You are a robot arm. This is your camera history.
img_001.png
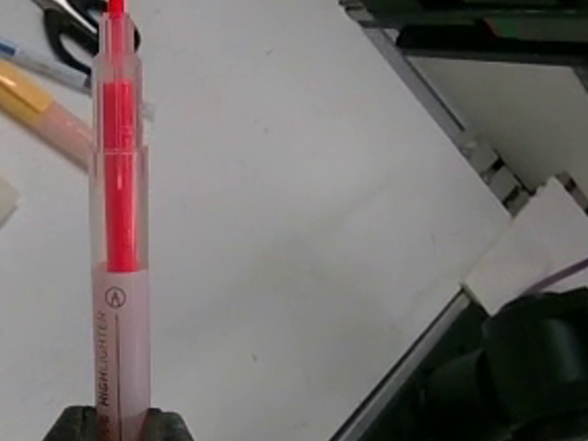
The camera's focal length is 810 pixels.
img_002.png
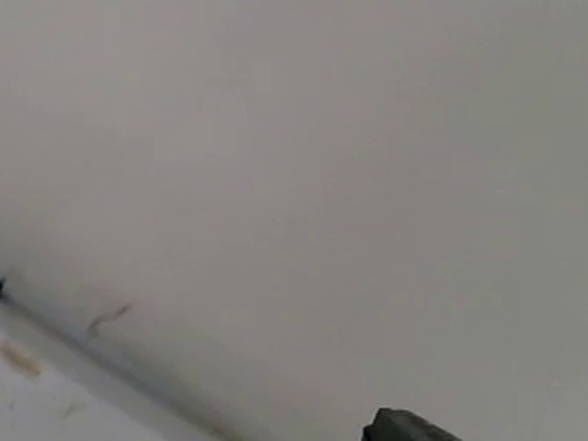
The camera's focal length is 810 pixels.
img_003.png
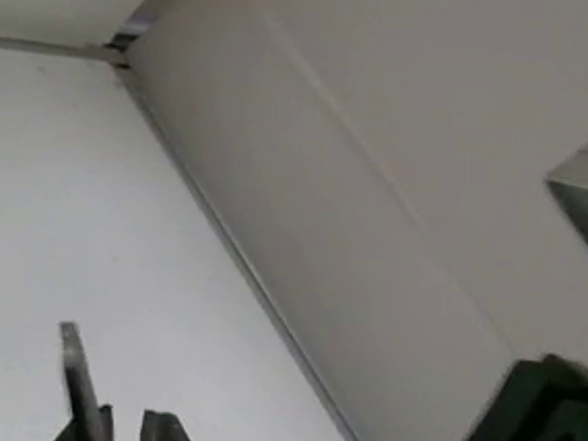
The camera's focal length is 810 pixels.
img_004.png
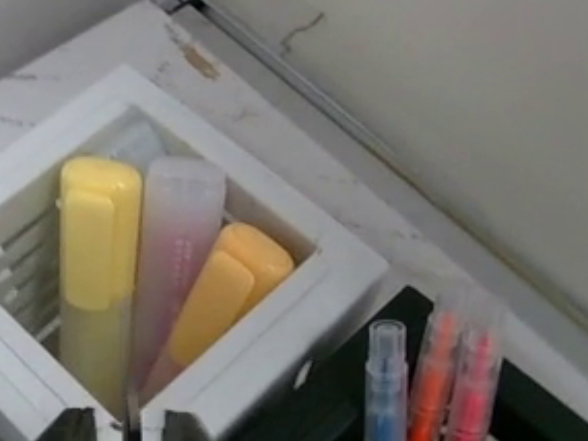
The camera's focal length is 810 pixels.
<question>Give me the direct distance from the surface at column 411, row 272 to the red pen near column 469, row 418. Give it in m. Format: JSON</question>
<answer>{"estimate_m": 0.180}</answer>
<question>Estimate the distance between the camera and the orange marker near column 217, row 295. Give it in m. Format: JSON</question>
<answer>{"estimate_m": 0.222}</answer>
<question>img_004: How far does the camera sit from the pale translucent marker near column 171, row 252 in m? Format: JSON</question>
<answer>{"estimate_m": 0.237}</answer>
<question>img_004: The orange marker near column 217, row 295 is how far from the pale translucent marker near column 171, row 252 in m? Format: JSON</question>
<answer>{"estimate_m": 0.024}</answer>
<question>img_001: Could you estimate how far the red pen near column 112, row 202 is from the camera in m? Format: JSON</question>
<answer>{"estimate_m": 0.128}</answer>
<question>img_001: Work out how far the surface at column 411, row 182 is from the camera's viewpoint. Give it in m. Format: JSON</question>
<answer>{"estimate_m": 0.685}</answer>
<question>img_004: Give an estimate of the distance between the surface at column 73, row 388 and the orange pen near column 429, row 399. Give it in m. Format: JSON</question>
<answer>{"estimate_m": 0.088}</answer>
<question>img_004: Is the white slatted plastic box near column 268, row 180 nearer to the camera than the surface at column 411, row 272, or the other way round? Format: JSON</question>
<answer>{"estimate": "white slatted plastic box near column 268, row 180"}</answer>
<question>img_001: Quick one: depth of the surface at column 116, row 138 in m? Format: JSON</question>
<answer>{"estimate_m": 0.126}</answer>
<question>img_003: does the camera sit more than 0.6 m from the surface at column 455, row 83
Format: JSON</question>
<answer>{"estimate": true}</answer>
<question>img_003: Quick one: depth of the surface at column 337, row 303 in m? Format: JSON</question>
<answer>{"estimate_m": 0.853}</answer>
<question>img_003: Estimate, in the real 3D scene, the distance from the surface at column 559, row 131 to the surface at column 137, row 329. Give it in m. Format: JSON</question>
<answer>{"estimate_m": 0.402}</answer>
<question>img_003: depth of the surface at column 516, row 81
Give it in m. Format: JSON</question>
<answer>{"estimate_m": 0.768}</answer>
